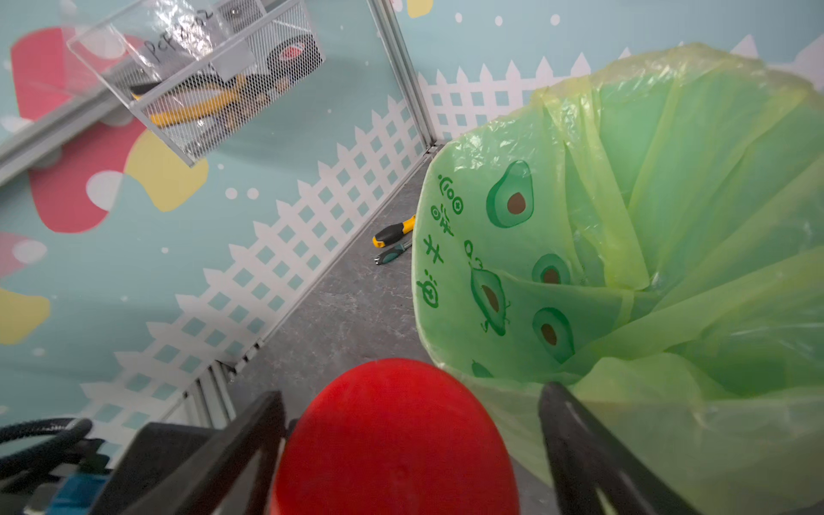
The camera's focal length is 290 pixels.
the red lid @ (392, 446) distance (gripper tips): 14 millimetres
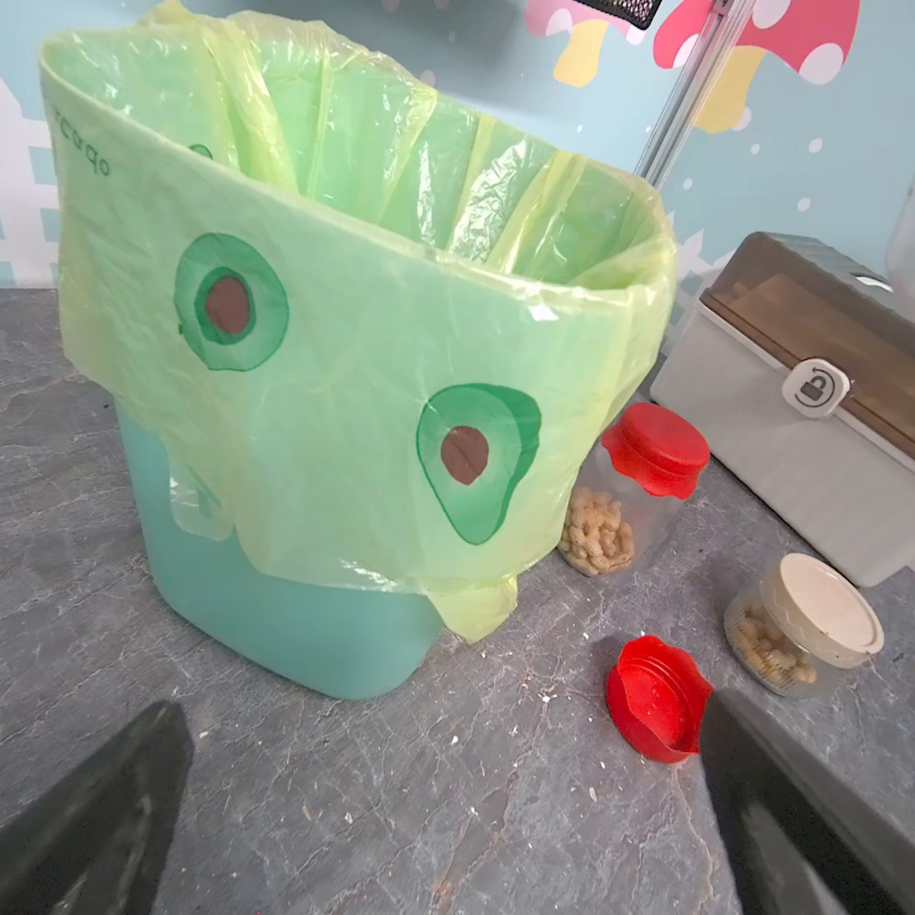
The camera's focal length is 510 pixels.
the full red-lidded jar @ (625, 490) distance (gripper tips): 306 millimetres
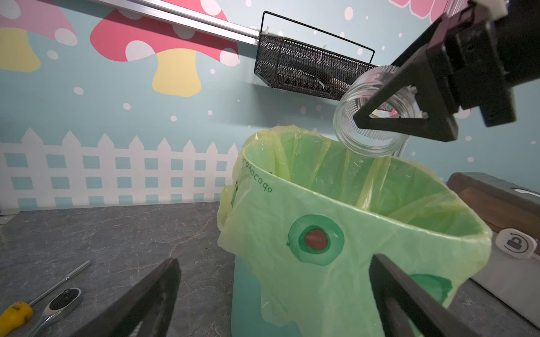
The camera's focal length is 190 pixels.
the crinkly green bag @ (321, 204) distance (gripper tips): 55 millimetres
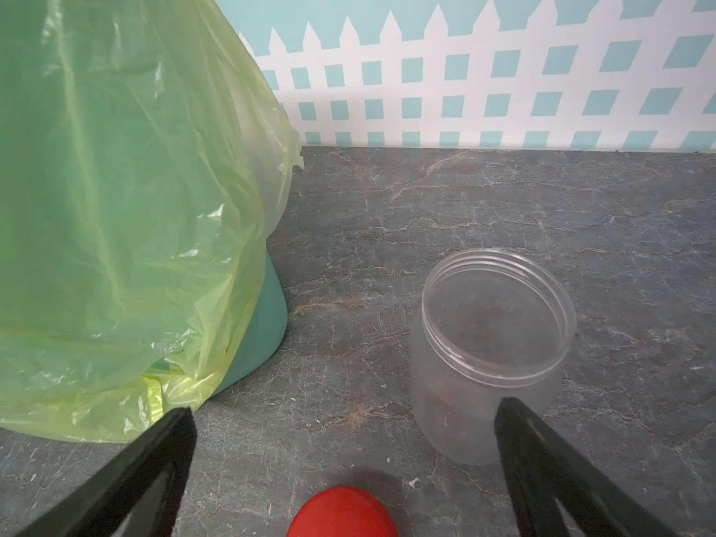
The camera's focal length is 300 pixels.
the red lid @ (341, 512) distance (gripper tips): 119 millimetres
